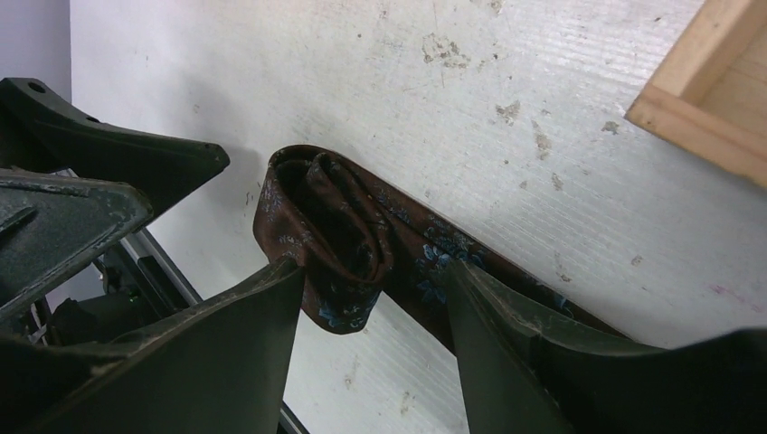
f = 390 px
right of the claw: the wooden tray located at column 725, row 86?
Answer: Yes
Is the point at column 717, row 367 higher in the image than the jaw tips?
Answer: No.
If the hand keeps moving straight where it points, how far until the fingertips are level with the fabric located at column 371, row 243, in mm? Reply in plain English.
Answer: The fabric located at column 371, row 243 lies ahead of the gripper tips, along the gripper axis, by 11 mm.
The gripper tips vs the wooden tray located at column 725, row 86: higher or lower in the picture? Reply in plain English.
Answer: In the picture, the gripper tips appear lower than the wooden tray located at column 725, row 86.
